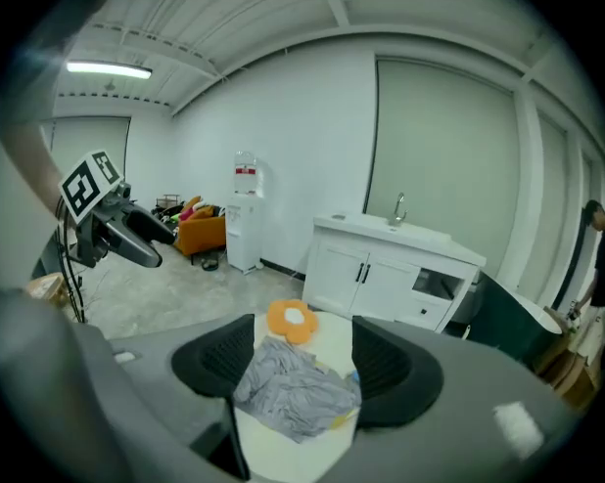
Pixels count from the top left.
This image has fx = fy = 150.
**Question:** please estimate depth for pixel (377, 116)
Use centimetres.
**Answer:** 100.1

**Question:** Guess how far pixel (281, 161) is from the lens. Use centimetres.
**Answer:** 137.2

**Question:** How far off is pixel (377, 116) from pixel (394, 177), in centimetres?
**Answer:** 57.2

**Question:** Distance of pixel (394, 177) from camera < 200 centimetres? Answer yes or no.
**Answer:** yes

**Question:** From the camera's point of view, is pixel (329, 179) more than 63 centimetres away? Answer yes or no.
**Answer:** yes

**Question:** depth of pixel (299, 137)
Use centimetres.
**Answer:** 123.9

